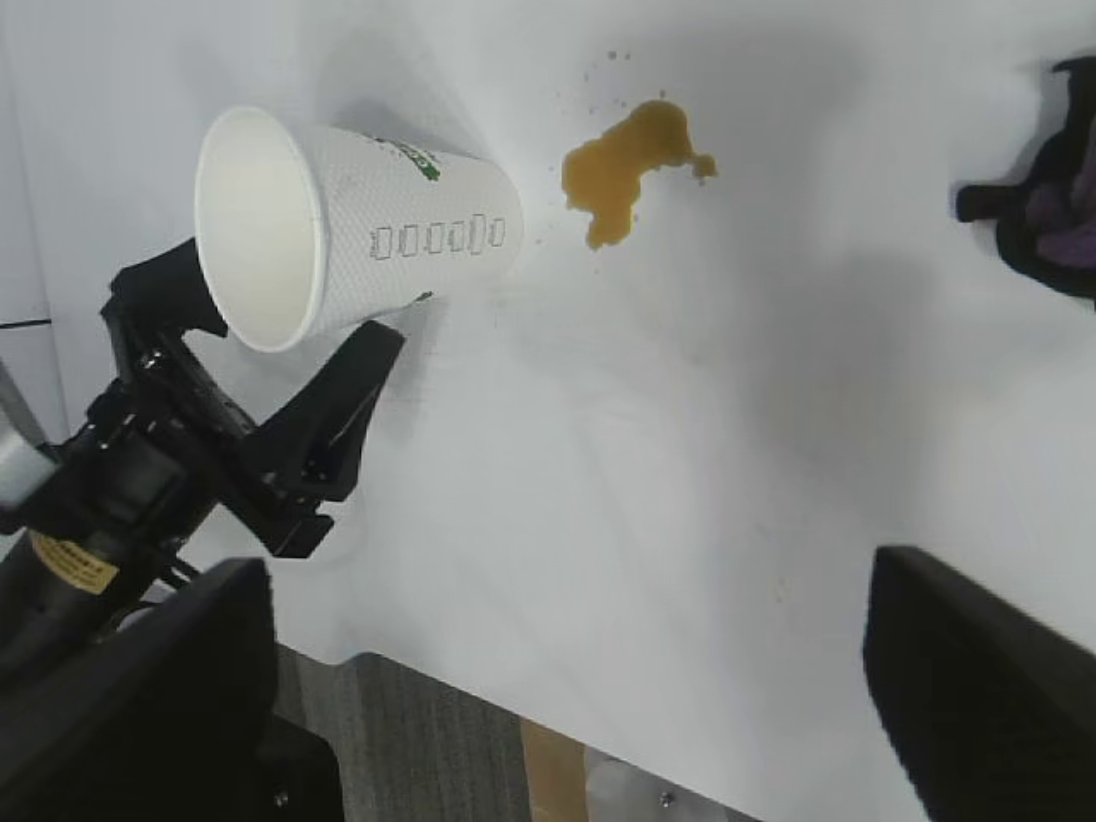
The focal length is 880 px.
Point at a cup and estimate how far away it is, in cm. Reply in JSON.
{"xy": [329, 226], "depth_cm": 29.3}
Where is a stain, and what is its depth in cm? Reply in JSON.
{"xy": [603, 170], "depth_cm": 35.4}
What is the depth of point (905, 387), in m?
0.290
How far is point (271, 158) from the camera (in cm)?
32.1
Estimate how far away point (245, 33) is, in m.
0.499
